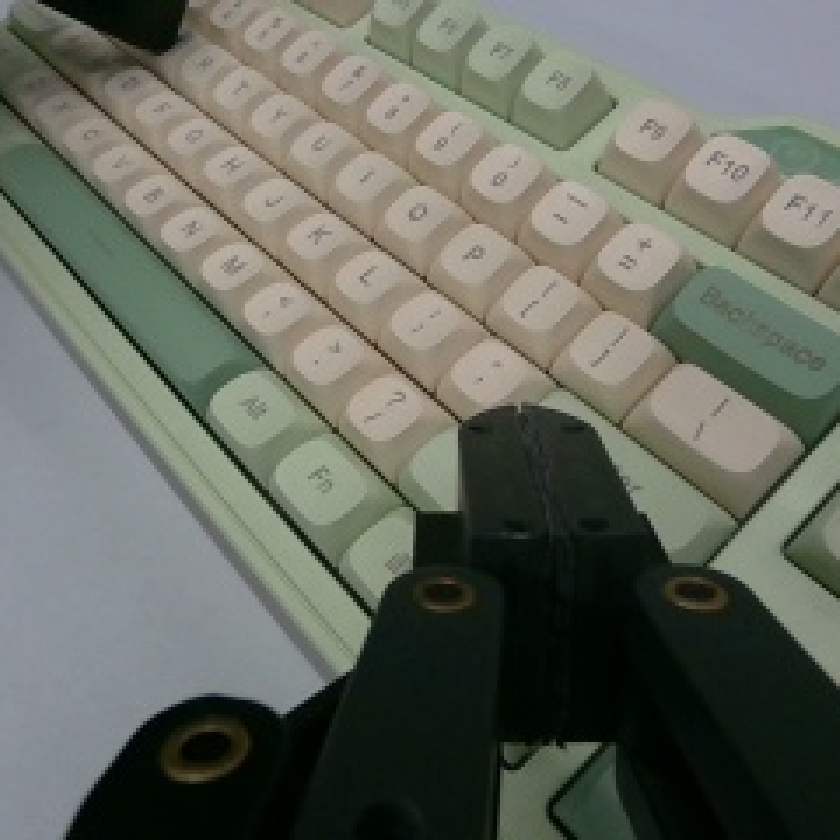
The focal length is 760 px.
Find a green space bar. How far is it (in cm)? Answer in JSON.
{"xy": [194, 348], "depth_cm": 16.7}
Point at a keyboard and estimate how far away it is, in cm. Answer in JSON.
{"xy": [358, 222], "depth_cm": 18.1}
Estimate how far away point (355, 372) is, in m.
0.155
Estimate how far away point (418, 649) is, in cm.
6.3
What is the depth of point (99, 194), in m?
0.207
